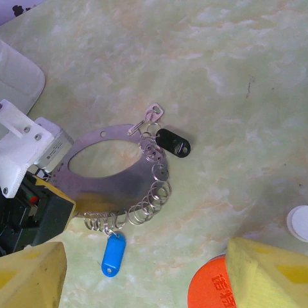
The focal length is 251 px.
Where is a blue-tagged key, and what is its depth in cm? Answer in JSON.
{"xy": [114, 253], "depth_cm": 28.1}
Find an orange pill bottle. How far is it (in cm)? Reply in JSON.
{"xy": [216, 289], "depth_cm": 14.2}
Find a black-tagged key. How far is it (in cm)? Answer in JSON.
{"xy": [173, 143], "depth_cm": 28.9}
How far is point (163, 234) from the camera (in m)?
0.272
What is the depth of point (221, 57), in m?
0.298
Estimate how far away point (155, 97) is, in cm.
32.2
